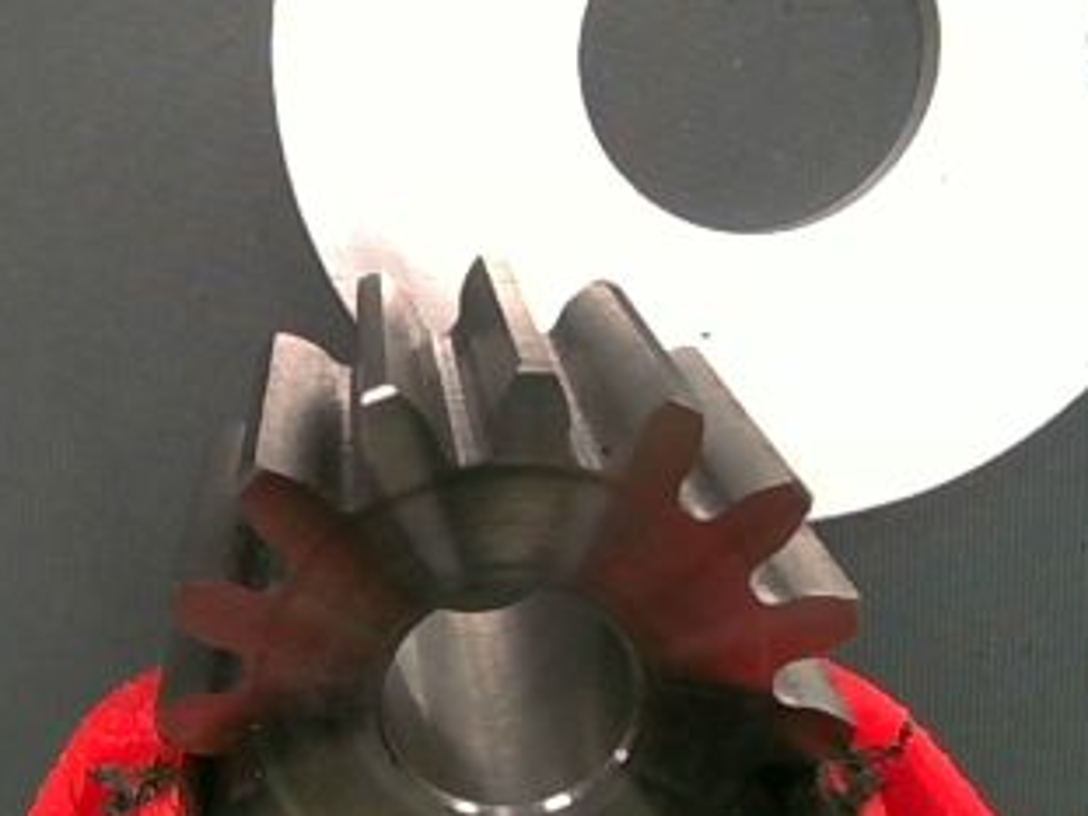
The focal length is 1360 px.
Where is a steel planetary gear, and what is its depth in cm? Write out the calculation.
Position in the image: (481, 600)
Endpoints: (186, 568), (829, 689)
Size in the image = √((829 - 186)² + (689 - 568)²) = 654 px
Physical size ≈ 4.0 cm
Depth = focal length × physical size / size in the image = 1360 × 4.0 / 654 = 8.3 cm
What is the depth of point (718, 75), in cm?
19.5
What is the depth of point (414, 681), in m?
0.088
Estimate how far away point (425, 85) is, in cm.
19.3
